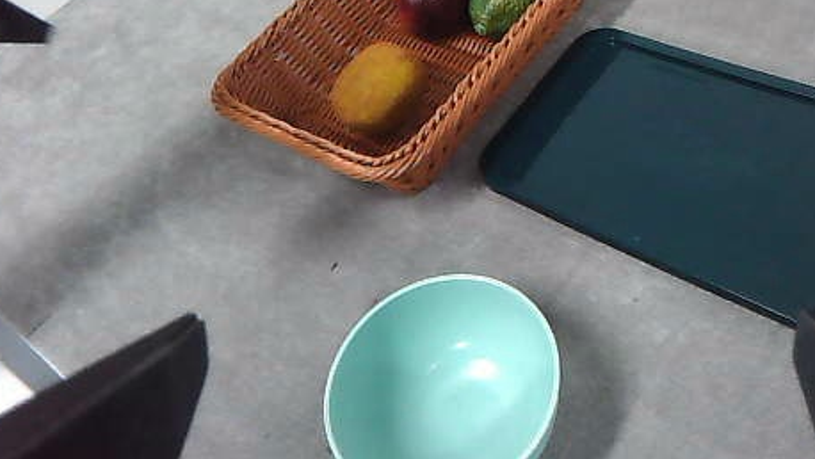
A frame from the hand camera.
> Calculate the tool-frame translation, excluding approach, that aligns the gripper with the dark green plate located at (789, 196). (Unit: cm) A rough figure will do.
right 17 centimeters, down 13 centimeters
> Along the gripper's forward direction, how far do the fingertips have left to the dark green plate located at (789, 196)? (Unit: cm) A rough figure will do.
33 centimeters
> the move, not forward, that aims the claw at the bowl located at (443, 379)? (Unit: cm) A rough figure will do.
left 3 centimeters, down 21 centimeters
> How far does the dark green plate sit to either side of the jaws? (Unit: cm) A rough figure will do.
right 17 centimeters
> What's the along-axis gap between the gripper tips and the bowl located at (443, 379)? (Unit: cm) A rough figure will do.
26 centimeters
